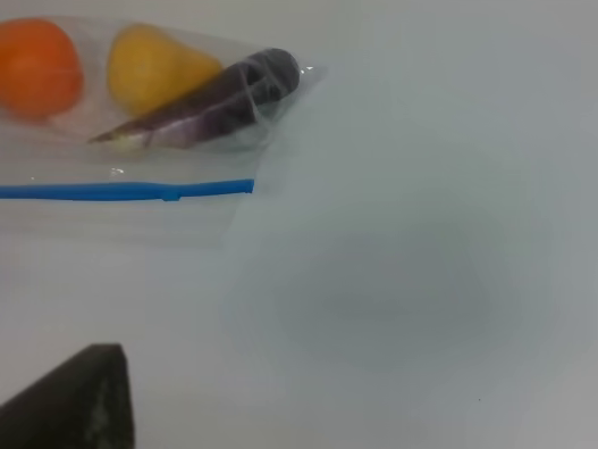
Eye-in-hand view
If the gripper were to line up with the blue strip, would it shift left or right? Left.
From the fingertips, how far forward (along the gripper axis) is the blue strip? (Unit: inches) ~14 in.
